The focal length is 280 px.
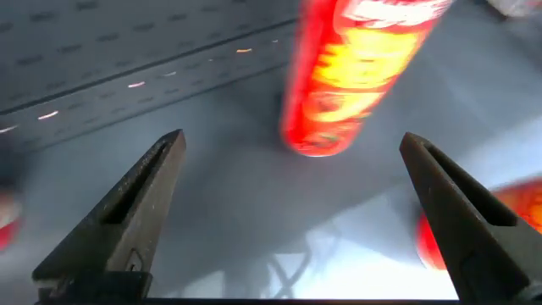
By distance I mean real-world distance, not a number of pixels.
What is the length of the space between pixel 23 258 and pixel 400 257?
0.30 m

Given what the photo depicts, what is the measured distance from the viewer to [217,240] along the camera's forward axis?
228 mm

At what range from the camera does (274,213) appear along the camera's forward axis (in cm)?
23.7

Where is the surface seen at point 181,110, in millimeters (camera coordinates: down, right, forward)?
(-46, -87, 270)

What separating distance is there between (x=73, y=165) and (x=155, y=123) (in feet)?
0.26

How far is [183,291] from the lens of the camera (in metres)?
0.21

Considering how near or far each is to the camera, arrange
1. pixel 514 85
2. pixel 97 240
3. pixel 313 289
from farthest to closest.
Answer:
pixel 514 85 > pixel 313 289 > pixel 97 240

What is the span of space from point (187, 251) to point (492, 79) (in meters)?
0.36

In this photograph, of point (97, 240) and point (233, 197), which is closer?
point (97, 240)

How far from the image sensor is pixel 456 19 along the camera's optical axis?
1.111 feet

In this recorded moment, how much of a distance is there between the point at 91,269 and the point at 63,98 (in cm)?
20.2

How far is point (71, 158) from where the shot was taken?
240 millimetres

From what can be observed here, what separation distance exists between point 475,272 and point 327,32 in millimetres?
120

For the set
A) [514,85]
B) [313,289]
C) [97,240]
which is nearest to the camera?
[97,240]

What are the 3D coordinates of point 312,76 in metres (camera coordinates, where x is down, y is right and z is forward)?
(-0.050, 0.026, 0.173)

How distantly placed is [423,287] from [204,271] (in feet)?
0.59

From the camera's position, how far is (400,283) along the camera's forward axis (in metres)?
0.23

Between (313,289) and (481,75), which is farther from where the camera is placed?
(481,75)

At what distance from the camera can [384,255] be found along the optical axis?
0.755ft

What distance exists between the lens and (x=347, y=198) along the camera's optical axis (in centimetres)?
24.1

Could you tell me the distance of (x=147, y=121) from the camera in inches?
10.40

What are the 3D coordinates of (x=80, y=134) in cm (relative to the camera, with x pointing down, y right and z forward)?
(-2.1, -17.4, 25.0)
